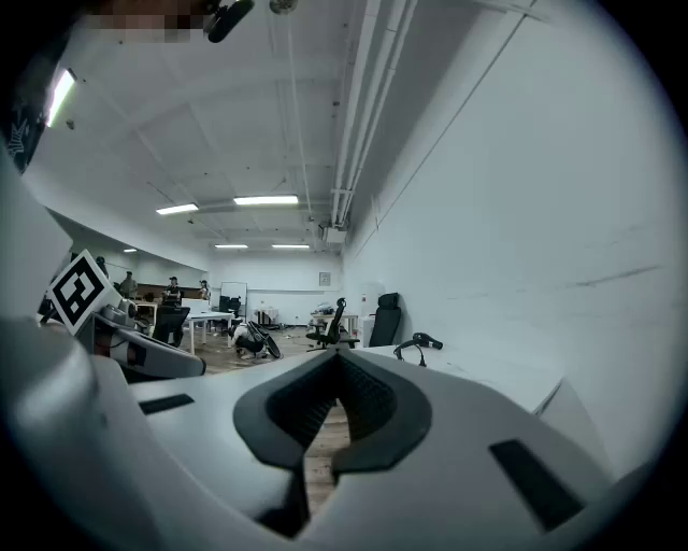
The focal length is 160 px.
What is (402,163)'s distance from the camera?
1490mm

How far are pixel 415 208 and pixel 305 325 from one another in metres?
5.134

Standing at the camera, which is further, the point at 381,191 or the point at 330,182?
the point at 330,182

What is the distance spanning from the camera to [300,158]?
8.827 feet

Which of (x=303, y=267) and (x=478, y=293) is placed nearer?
(x=478, y=293)

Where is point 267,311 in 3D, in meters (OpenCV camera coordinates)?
(-2.642, 1.364, 5.344)

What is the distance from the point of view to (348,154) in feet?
5.956

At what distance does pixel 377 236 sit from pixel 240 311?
17.829ft

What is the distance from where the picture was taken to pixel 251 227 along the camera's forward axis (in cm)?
498.0

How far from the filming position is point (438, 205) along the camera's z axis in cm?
101.2

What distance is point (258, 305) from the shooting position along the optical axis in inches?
211.75

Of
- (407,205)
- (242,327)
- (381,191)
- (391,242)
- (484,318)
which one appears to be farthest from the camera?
(242,327)

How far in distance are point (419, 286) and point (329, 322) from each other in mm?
2249

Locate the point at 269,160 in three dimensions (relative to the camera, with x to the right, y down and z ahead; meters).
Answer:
(-1.428, -2.191, 2.661)

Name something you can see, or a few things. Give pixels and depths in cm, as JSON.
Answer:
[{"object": "hair dryer", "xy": [421, 341], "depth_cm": 95.6}]

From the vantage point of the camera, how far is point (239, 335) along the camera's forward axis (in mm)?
2636

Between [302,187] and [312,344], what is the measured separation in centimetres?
380.8

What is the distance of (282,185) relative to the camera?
11.129 feet
